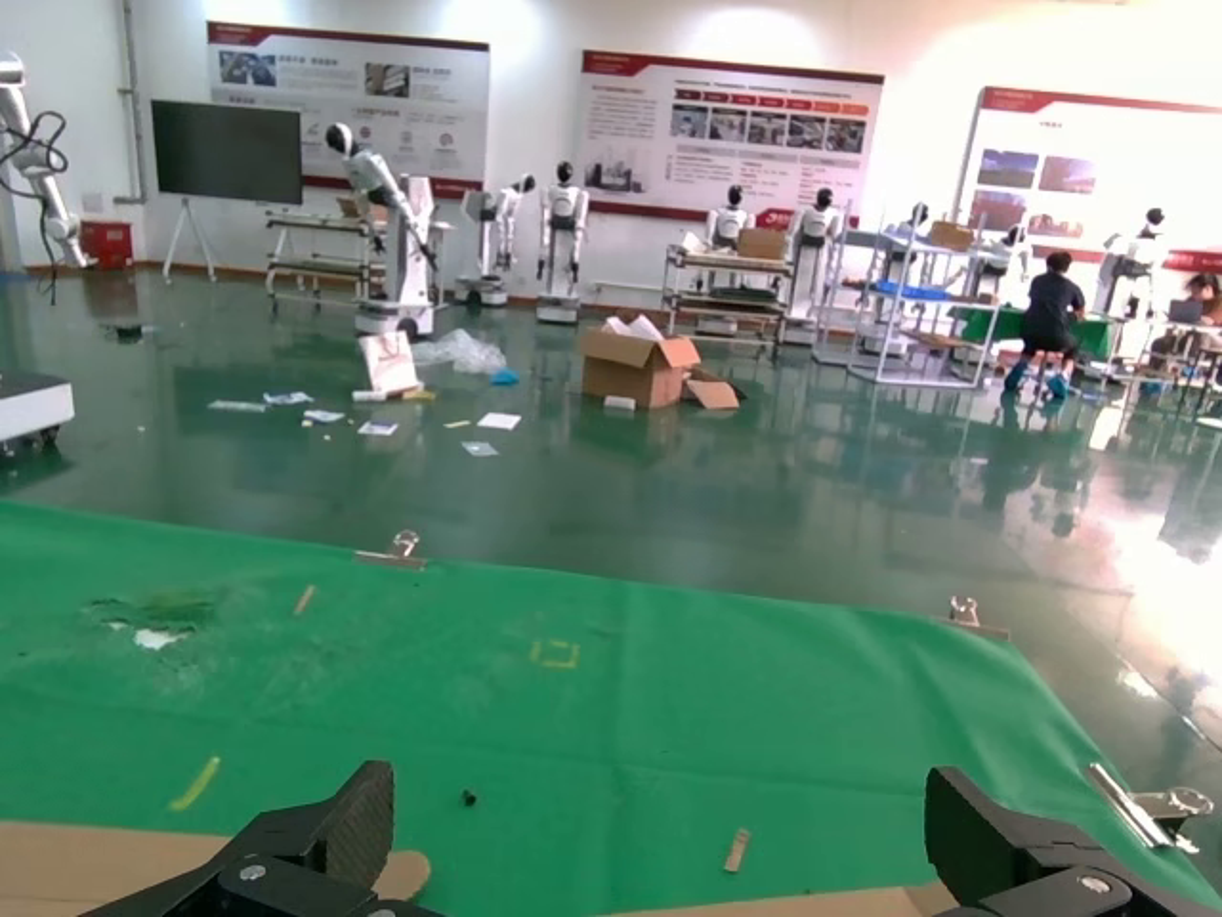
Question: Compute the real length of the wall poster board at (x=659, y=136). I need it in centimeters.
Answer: 243.2

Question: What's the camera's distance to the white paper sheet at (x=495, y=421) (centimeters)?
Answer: 403.3

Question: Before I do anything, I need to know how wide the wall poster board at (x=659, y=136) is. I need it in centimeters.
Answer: 108.5

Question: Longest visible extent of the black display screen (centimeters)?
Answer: 135.3

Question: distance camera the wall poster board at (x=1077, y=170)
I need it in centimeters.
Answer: 554.7

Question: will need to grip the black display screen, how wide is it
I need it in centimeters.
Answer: 83.3

